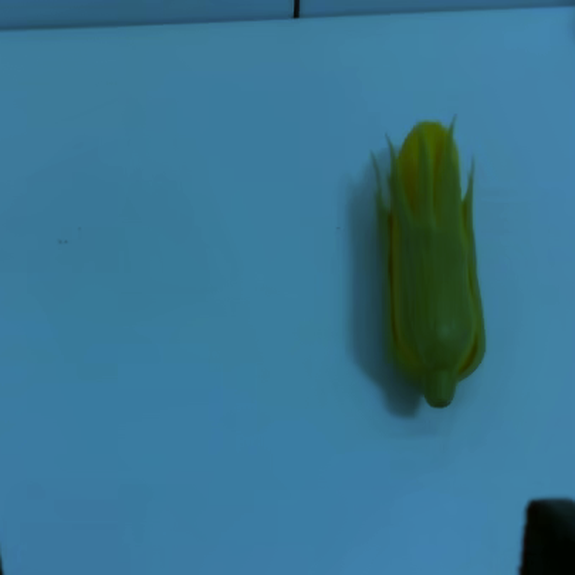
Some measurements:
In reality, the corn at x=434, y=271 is 0.046 metres wide.
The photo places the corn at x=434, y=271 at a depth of 0.435 metres.
